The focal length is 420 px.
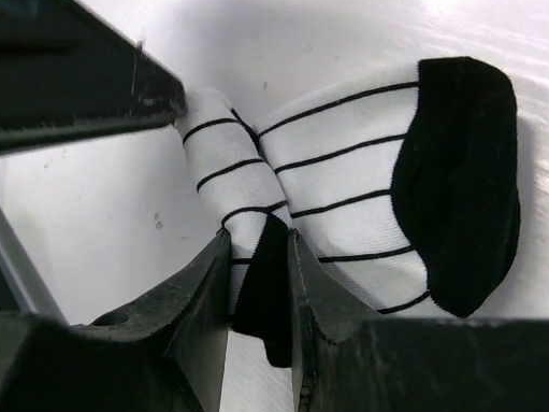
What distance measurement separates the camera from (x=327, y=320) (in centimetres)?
7.6

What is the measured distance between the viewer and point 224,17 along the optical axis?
205 mm

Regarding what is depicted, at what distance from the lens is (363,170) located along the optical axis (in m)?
0.140

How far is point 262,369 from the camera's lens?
0.159m

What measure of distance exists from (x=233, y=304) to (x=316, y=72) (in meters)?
0.094

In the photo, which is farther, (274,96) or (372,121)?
(274,96)

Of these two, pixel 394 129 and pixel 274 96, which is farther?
pixel 274 96

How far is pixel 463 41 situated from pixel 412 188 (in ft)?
0.171

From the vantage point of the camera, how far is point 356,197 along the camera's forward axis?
0.140 metres

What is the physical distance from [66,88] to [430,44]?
115 millimetres

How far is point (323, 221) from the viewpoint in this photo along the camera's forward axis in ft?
0.479

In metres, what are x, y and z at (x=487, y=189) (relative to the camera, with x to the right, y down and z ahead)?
(0.056, -0.004, 0.111)

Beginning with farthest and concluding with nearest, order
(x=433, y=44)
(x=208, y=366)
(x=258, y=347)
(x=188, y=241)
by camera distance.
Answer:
(x=188, y=241), (x=258, y=347), (x=433, y=44), (x=208, y=366)

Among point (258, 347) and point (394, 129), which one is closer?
point (394, 129)

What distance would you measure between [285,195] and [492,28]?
8.7 cm

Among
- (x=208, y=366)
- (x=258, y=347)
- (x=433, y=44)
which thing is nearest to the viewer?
(x=208, y=366)

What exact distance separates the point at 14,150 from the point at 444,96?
12.3 cm

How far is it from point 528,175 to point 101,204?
21.1 centimetres

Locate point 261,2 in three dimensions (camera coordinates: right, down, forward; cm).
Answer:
(-0.6, -9.3, 19.1)

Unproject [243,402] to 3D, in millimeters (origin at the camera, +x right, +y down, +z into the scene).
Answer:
(-12, 74, 162)

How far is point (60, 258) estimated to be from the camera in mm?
258

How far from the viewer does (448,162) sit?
11.9cm

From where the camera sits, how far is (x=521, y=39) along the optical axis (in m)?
0.123
